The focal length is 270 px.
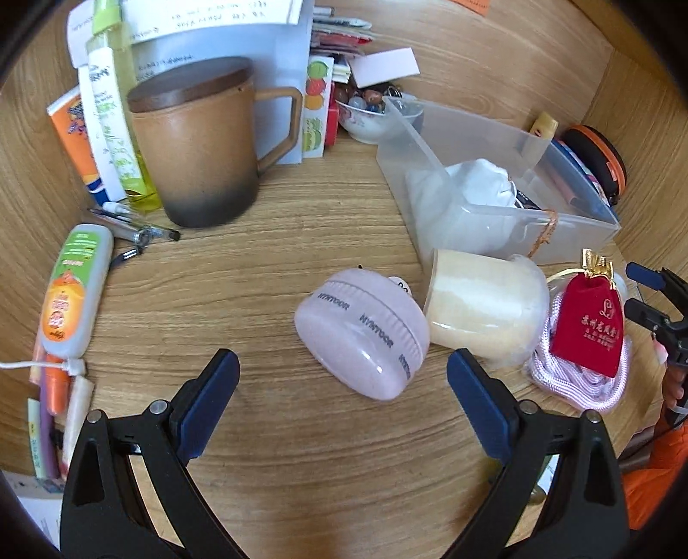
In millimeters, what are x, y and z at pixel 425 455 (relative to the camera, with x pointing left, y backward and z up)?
(-46, -121, -100)

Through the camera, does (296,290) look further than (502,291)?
Yes

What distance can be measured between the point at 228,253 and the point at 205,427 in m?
0.13

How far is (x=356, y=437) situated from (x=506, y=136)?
0.34m

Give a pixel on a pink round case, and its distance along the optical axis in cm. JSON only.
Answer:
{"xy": [361, 336], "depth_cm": 9.6}

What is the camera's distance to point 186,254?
6.74 inches

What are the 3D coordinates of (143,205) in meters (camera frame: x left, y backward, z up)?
(0.181, -0.181, 0.066)

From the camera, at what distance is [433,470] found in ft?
0.38

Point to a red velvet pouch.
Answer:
[589, 322]

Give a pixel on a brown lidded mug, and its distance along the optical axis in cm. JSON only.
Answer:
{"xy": [198, 146], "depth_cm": 12.7}

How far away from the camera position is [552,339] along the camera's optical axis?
0.457 ft

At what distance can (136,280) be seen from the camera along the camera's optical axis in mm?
153

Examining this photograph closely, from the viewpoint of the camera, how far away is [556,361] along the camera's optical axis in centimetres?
13.6

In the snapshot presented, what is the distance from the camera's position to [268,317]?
0.511 feet

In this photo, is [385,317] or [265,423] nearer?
[385,317]

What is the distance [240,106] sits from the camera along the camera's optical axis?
0.420 ft

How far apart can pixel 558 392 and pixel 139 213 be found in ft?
1.22

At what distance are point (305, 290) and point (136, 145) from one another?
175mm

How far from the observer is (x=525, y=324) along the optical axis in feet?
0.36

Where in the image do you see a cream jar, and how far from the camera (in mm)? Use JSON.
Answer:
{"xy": [486, 314], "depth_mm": 117}
